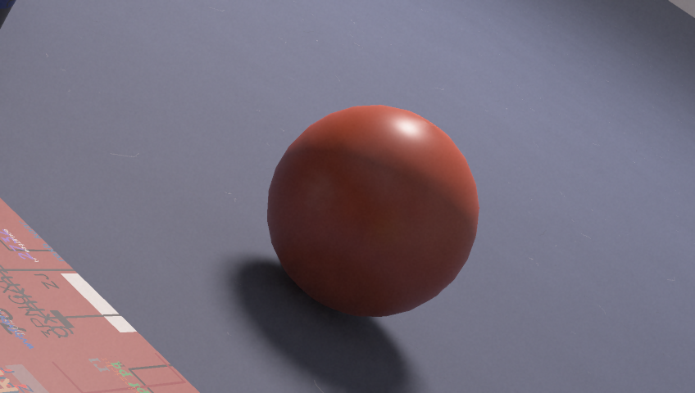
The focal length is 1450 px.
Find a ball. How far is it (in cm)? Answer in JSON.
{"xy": [373, 210], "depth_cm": 36.2}
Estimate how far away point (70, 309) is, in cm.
24.0
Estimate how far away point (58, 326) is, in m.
0.232
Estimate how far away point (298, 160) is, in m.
0.374
